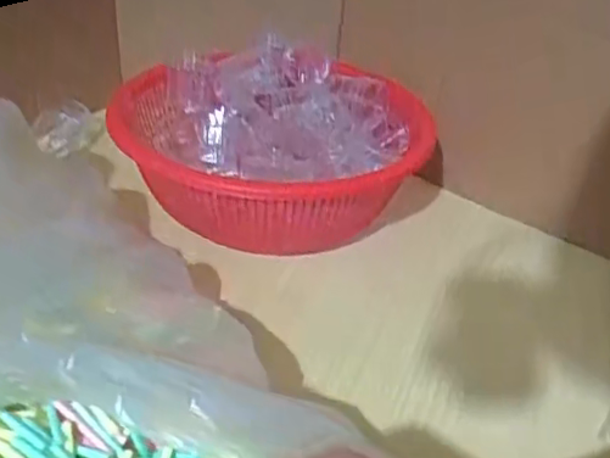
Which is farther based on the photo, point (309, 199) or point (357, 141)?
point (357, 141)

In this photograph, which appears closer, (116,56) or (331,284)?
(331,284)

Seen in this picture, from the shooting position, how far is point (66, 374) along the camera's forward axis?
276 millimetres

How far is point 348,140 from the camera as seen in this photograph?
0.59 meters

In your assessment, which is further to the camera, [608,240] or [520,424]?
[608,240]

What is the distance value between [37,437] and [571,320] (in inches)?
15.43

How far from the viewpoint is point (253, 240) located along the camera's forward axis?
1.841 feet

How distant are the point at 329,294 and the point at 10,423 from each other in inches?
11.89

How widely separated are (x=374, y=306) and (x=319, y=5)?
0.38 metres

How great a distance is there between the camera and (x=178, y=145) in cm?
64.0

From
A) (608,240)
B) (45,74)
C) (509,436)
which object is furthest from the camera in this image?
(45,74)

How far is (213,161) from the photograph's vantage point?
628 millimetres

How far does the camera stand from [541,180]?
83.4 cm

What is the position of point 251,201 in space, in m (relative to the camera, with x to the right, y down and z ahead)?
(-0.037, -0.019, 0.496)

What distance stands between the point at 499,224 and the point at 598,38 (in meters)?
0.18

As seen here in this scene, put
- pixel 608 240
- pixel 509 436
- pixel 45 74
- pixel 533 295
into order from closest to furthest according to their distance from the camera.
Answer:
pixel 509 436, pixel 533 295, pixel 608 240, pixel 45 74

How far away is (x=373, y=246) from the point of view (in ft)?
1.96

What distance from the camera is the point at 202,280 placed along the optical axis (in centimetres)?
56.5

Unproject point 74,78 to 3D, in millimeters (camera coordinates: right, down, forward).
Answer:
(-290, -190, 915)

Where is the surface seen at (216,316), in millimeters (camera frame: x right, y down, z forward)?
(-53, 52, 429)

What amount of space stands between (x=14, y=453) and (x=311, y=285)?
0.30m

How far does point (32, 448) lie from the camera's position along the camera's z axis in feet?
1.02

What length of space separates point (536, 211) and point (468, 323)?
41.6cm
